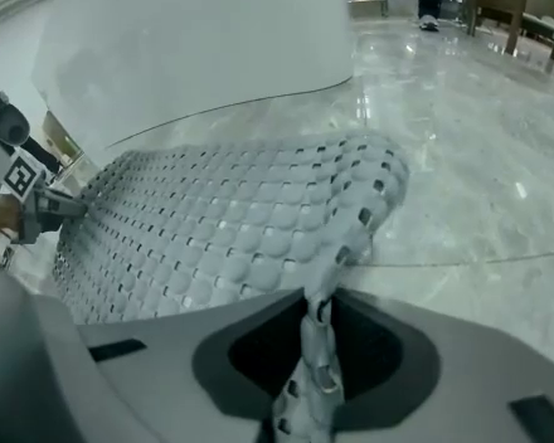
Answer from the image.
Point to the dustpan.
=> I'd need a view that shows the dustpan, and this one doesn't.
